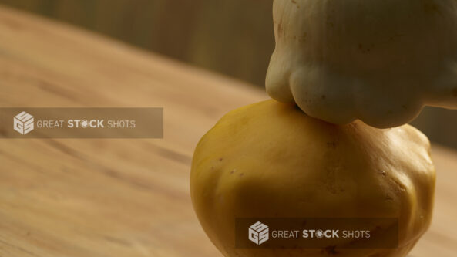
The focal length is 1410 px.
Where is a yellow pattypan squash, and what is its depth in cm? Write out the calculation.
Location: (310, 193)
Edges: (190, 182), (431, 206)
Span in pixels = √((431 - 190)² + (206 - 182)²) = 242 px
Real span ≈ 7.0 cm
Depth = focal length · real span / span in pixels = 1410 · 7.0 / 242 = 40.8 cm
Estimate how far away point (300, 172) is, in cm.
39.6
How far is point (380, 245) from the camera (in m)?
0.405
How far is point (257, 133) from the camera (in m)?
0.407
